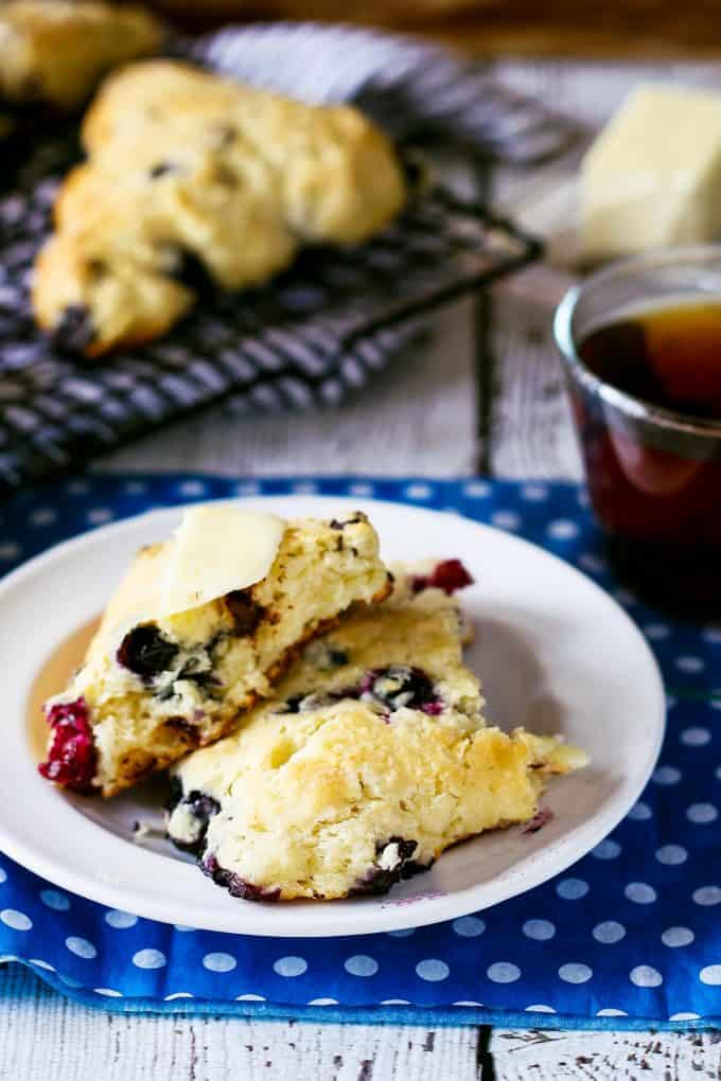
distance camera the melting butter slice at (217, 554)
Give it in mm. Number only.
527
